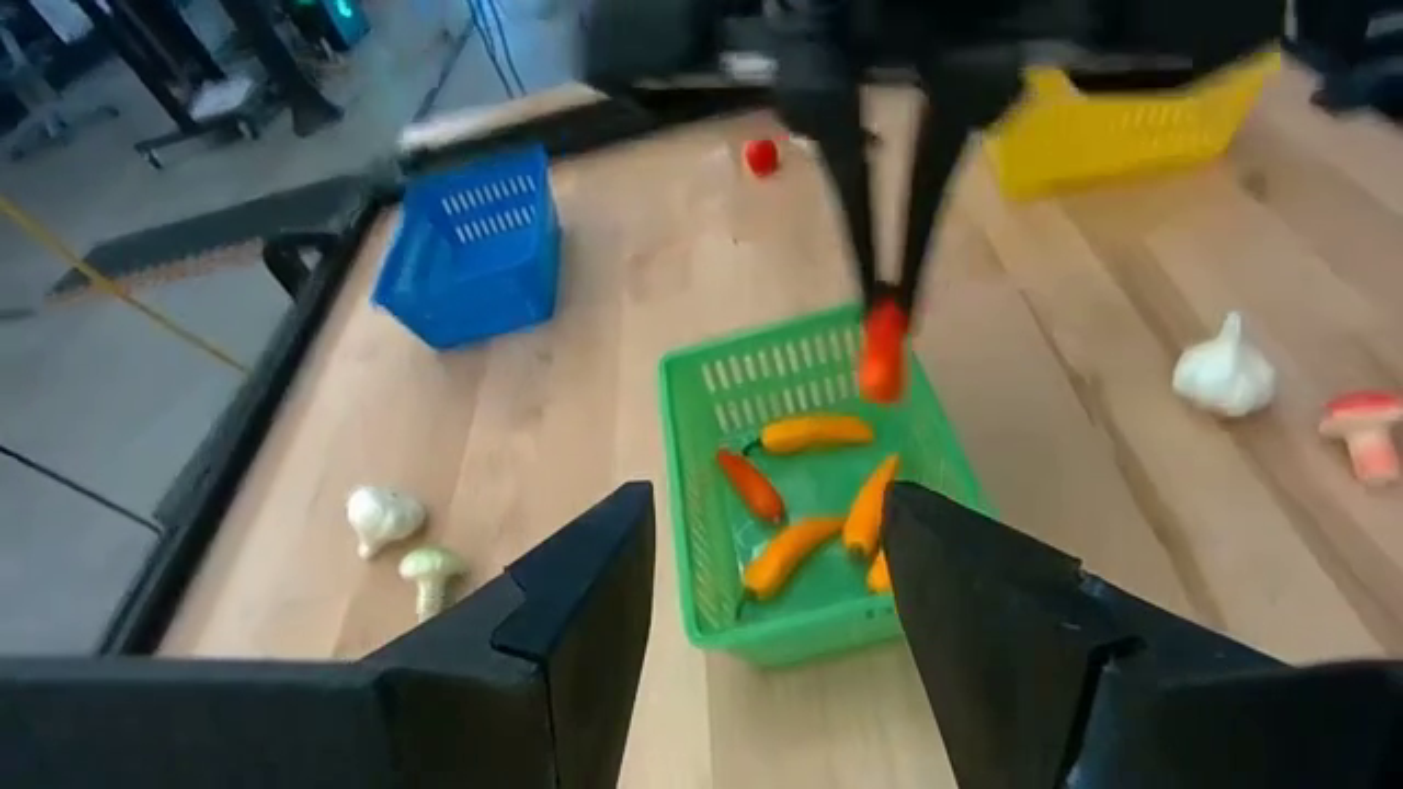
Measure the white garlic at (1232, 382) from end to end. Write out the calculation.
Actual span ≈ 3.4 cm
Edge pixels: (1200, 344), (1255, 409)
Apparent span = √((1255 - 1200)² + (409 - 344)²) = 85 px
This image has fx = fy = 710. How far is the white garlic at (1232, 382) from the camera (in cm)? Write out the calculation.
Depth = focal length · actual span / apparent span = 710 · 3.4 / 85 = 28.4 cm
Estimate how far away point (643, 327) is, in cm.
45.4
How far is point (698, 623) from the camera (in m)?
0.248
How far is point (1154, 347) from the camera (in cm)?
34.4
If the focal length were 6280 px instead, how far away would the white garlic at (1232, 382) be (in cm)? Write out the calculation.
Depth = focal length · actual span / apparent span = 6280 · 3.4 / 85 = 251.2 cm
